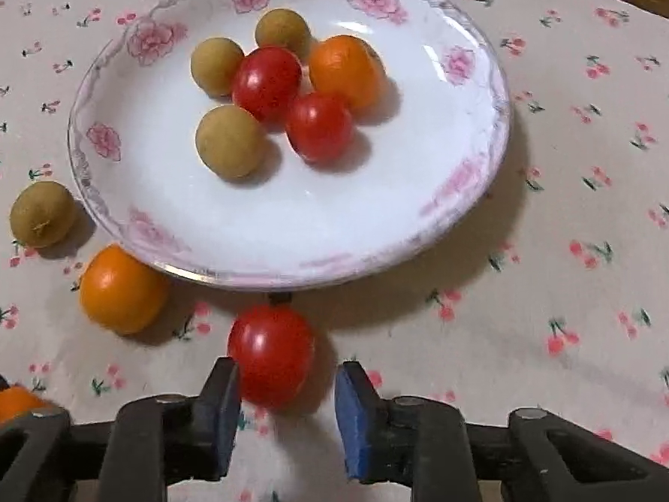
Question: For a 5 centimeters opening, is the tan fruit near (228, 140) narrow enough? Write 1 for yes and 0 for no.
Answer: 1

